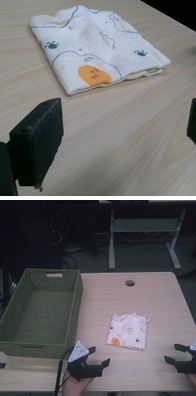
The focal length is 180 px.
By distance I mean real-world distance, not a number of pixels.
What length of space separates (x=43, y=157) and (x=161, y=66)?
20.2 cm

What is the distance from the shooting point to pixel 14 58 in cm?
20.1

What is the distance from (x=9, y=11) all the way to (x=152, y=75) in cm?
23.2

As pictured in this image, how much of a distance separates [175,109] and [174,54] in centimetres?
13.4

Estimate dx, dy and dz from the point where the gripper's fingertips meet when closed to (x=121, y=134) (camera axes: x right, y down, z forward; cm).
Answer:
(0.4, 2.5, 4.7)

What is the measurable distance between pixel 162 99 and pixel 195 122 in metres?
0.123

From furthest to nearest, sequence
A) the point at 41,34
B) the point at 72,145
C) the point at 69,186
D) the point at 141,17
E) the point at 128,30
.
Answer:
the point at 141,17, the point at 128,30, the point at 41,34, the point at 72,145, the point at 69,186

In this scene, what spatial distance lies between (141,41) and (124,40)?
2.5 cm

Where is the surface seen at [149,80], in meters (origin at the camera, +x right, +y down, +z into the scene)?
(0.068, -0.023, 0.226)

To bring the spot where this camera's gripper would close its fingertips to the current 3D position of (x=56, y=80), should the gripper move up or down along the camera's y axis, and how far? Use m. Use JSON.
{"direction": "up", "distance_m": 0.026}

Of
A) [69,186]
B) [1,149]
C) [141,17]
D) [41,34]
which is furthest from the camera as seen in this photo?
[141,17]

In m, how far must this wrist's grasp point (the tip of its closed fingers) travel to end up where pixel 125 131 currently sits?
0.056

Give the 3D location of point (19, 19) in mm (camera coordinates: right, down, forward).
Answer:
(-113, -114, 263)

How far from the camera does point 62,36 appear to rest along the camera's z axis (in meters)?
0.229

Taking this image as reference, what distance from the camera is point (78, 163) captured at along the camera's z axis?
0.439ft

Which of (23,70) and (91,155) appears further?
(23,70)

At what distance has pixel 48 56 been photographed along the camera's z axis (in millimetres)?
200

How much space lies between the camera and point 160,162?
14.7 centimetres

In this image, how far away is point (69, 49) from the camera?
0.208m

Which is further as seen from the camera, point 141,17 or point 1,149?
point 141,17

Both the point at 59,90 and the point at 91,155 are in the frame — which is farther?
the point at 59,90

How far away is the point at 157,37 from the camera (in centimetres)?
32.9

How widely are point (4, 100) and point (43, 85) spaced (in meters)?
0.038

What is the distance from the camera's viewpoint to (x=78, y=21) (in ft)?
0.826

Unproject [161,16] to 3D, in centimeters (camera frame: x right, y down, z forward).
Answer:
(15.4, -19.7, 41.9)

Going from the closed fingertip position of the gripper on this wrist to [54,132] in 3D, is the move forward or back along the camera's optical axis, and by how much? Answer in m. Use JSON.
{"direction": "back", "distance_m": 0.028}

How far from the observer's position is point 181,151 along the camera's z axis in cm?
15.9
